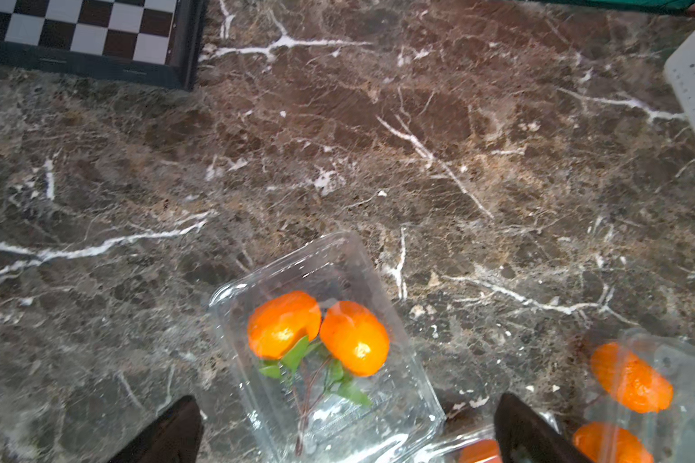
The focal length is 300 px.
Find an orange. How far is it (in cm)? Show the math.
Pixel: (354, 335)
Endpoints: (328, 309), (382, 365)
Span in pixels = sqrt((382 - 328)^2 + (365 - 309)^2) = 78 px
Actual span: about 6.1 cm
Depth = focal length * actual span / span in pixels = 300 * 6.1 / 78 = 23.5 cm
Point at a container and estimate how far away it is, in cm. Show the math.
Pixel: (354, 439)
Endpoints: (246, 412), (406, 333)
Span in pixels = sqrt((406 - 246)^2 + (412 - 333)^2) = 178 px
Actual span: about 16.5 cm
Depth = focal length * actual span / span in pixels = 300 * 16.5 / 178 = 27.8 cm
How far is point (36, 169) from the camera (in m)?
0.293
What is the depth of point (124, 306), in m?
0.281
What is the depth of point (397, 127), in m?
0.346
